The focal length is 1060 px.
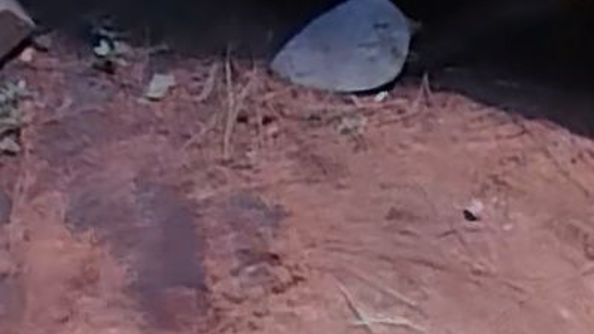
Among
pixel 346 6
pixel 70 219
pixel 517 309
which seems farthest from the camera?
pixel 346 6

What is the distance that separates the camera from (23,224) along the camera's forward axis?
793mm

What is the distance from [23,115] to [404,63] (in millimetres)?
310

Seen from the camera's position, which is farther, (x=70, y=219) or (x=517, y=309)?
(x=70, y=219)

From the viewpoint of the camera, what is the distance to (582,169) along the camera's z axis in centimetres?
78.1

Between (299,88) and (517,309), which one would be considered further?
(299,88)

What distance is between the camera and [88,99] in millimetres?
880

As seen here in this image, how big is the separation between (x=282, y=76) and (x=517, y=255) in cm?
25.5

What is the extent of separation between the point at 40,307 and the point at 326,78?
296mm

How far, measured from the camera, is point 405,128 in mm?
835

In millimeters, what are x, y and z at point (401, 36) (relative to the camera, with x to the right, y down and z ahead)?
(85, -106, 858)

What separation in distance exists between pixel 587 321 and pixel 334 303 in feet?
0.565

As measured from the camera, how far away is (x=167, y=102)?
0.869m

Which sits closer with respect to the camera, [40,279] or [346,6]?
[40,279]

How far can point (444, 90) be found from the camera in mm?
843

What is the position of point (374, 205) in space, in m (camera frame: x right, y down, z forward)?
(0.058, 0.028, 0.782)

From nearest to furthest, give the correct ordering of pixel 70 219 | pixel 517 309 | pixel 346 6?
pixel 517 309 < pixel 70 219 < pixel 346 6

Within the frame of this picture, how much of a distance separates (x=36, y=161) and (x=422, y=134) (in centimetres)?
29.9

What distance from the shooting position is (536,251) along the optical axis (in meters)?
0.742

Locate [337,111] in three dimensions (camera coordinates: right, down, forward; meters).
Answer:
(0.033, -0.045, 0.856)

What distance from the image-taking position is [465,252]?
2.457 feet

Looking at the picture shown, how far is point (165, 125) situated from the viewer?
0.852 metres

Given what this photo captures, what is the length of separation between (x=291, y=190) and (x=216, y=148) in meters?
0.076
